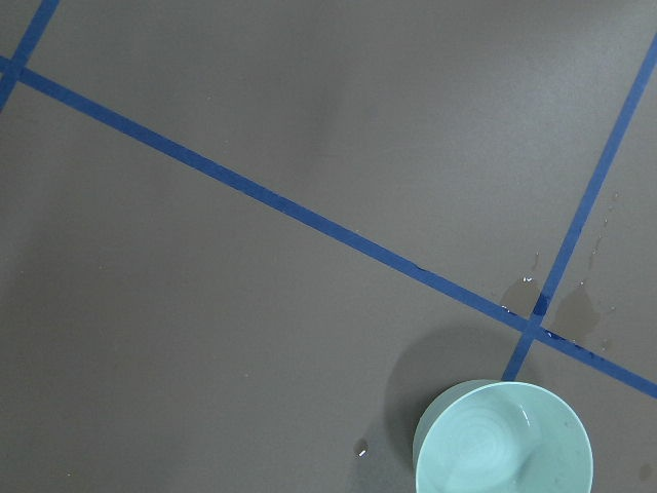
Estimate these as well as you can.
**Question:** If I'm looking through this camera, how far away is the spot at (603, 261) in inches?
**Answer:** 14.1 inches

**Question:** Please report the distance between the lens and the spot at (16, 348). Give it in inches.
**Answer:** 12.6 inches

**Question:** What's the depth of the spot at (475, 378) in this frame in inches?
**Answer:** 13.8 inches

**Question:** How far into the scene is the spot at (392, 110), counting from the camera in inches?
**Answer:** 13.4 inches

